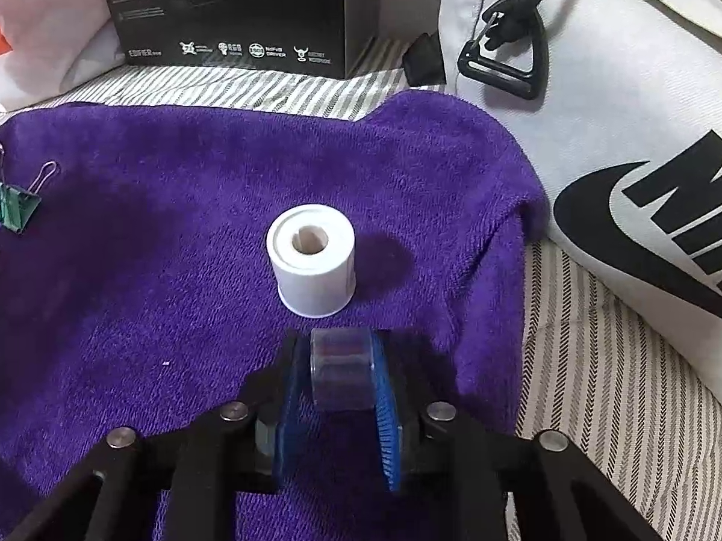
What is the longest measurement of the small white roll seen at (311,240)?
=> Approx. 4.1 centimeters
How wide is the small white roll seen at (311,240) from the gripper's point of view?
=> Approx. 2.6 centimeters
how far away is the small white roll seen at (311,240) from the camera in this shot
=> Approx. 12.6 centimeters
